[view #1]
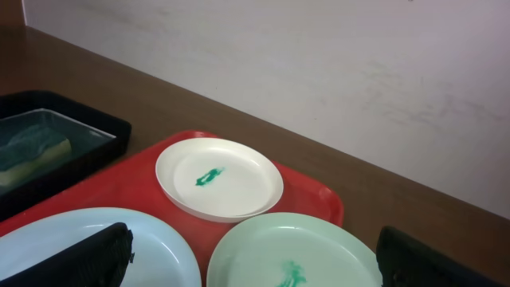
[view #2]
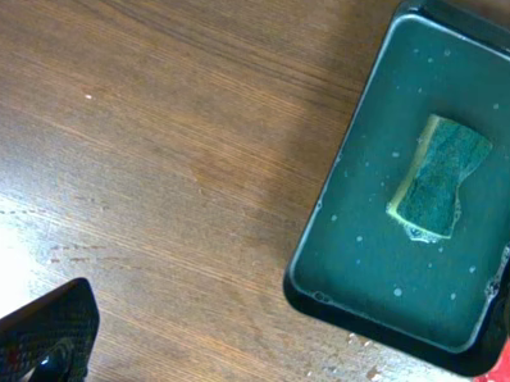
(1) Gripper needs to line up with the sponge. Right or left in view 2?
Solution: right
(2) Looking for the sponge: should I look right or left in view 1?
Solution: left
